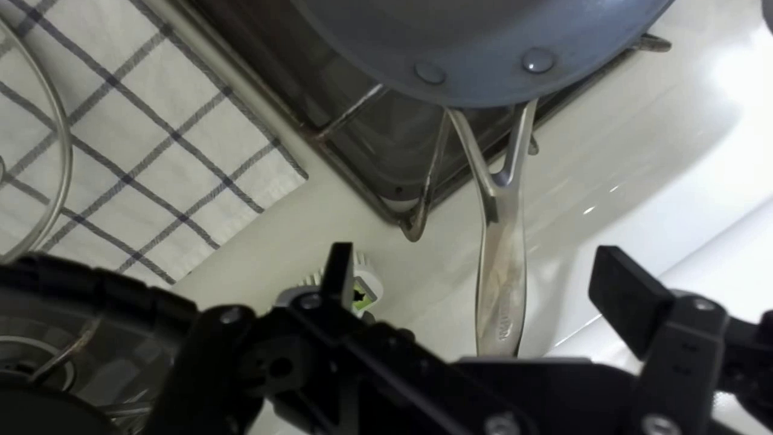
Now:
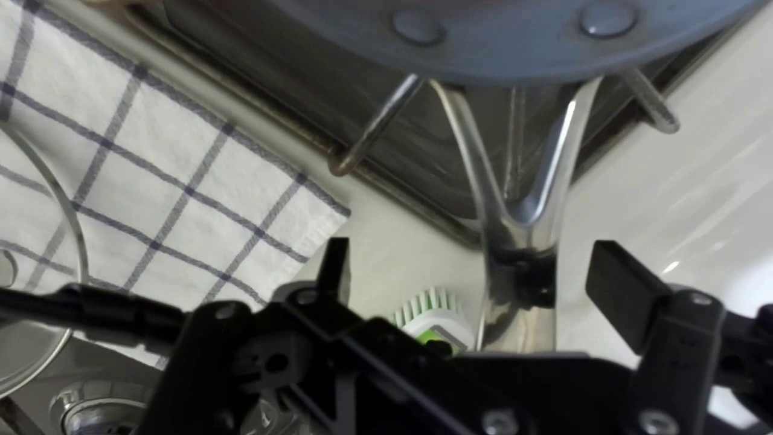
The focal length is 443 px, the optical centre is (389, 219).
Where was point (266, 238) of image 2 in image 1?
[232, 187]
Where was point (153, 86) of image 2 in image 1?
[174, 44]
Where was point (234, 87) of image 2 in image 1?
[238, 59]
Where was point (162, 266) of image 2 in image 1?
[126, 199]
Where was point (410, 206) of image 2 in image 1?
[352, 180]
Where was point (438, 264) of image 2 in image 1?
[361, 231]
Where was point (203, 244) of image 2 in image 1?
[172, 185]
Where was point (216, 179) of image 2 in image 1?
[203, 130]
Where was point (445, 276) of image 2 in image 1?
[365, 241]
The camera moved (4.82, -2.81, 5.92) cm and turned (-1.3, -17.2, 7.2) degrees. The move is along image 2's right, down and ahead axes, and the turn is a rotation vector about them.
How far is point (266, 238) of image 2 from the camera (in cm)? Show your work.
In image 1: (232, 187)
Lens distortion: small
Without the rotation = (232, 187) rotated by (1.3, 17.2, -7.2) degrees = (367, 190)
Parallax in x = 367 - 266 = 101 px
Pixels from centre = 367 - 389 = -22 px
Depth = (focal length * move right - pixels from centre * move ahead) / parallax = (443 * 4.82 - (-22) * 5.92) / 101 = (2135.26 - (-130.24)) / 101 = 2265.5 / 101 = 22.4 cm
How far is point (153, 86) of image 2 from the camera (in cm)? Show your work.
In image 1: (174, 44)
Lens distortion: small
Without the rotation = (174, 44) rotated by (1.3, 17.2, -7.2) degrees = (302, 68)
Parallax in x = 302 - 153 = 149 px
Pixels from centre = 302 - 389 = -87 px
Depth = (focal length * move right - pixels from centre * move ahead) / parallax = (443 * 4.82 - (-87) * 5.92) / 149 = (2135.26 - (-515.04)) / 149 = 2650.3 / 149 = 17.8 cm
